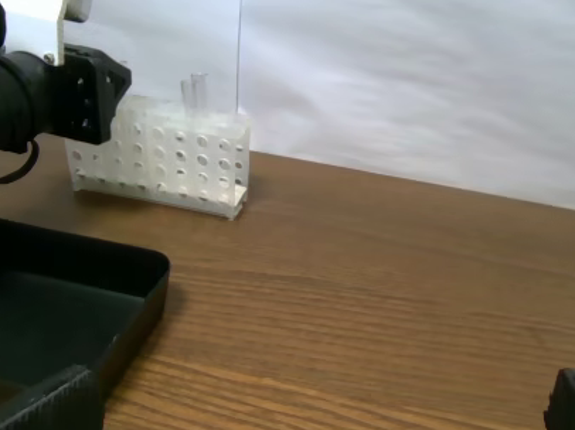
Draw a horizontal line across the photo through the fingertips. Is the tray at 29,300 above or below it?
In the photo, the tray at 29,300 is above the fingertips.
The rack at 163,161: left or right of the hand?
From what I can see, left.
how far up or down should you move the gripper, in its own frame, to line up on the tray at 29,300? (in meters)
The gripper's vertical error to the tray at 29,300, expressed in its own frame, is 0.123 m down.
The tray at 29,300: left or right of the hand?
From what I can see, left.
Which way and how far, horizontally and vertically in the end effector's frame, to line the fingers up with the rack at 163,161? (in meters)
You'd move 0.169 m to the left and 0.066 m down.
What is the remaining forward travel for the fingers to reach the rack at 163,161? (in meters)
The rack at 163,161: 0.379 m.
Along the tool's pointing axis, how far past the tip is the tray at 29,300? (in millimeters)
Approx. 213 mm.
